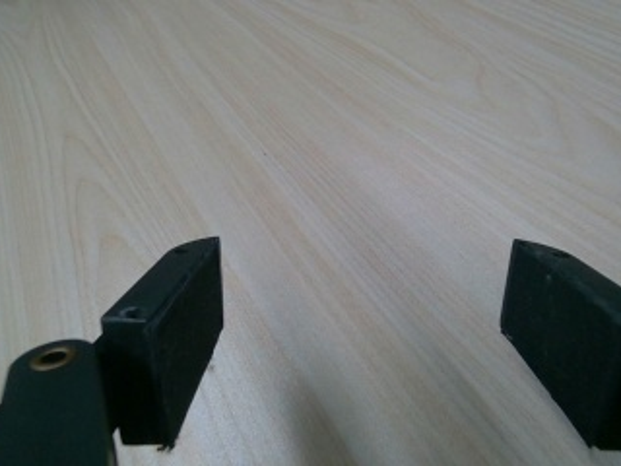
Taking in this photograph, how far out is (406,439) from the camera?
112 millimetres

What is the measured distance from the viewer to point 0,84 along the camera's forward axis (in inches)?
10.55

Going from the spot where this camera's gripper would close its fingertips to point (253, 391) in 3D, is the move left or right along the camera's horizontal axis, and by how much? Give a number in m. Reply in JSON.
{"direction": "left", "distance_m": 0.029}

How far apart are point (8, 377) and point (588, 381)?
0.290ft

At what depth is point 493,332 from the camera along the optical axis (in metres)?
0.12

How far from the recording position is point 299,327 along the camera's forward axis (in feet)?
0.45

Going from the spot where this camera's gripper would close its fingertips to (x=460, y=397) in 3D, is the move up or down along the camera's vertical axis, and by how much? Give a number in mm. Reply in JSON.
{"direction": "down", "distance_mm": 39}

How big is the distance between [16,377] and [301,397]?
0.08 m

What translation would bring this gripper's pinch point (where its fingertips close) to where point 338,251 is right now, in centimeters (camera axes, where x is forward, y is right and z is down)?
(3.9, -0.2, 0.0)

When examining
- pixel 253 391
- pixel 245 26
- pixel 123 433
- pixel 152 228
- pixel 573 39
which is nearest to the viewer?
pixel 123 433

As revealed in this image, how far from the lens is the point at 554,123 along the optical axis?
0.17 meters

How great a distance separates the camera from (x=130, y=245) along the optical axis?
0.558ft

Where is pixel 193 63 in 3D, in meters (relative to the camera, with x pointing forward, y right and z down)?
(0.243, -0.067, -0.098)

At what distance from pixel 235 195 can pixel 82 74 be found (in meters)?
0.16

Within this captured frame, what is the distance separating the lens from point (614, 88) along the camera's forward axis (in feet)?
0.56

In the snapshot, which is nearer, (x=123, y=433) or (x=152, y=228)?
(x=123, y=433)

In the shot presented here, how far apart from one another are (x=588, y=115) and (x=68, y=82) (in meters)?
0.28

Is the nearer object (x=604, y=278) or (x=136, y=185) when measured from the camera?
(x=604, y=278)

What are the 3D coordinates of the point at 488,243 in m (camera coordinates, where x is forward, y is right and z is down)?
(0.142, 0.060, 0.004)

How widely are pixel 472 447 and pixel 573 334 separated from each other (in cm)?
5.2

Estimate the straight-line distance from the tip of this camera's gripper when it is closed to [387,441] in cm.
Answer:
5.0

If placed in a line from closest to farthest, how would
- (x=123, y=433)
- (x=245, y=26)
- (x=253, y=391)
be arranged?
(x=123, y=433), (x=253, y=391), (x=245, y=26)

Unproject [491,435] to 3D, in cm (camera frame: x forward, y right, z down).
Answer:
(10.9, 4.8, 5.3)

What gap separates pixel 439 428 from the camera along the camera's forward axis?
11.2cm

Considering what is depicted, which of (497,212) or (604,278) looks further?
(497,212)

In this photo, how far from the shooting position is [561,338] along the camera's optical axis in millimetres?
76

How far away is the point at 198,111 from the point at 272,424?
0.513ft
